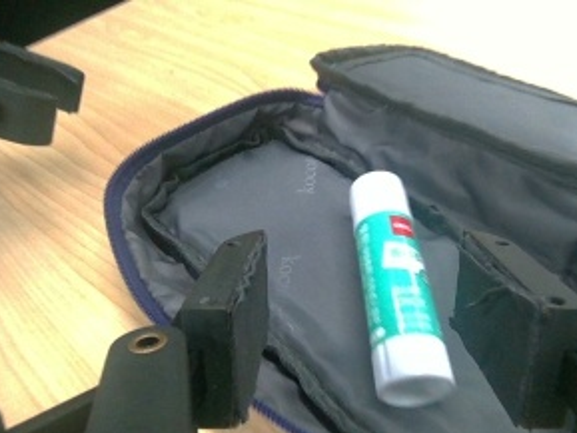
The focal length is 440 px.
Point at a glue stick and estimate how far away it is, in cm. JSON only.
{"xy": [414, 376], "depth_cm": 13.3}
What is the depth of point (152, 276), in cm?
17.2
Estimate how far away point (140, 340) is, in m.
0.069
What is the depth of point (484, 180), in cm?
19.0
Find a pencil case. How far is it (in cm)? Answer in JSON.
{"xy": [526, 166], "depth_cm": 17.4}
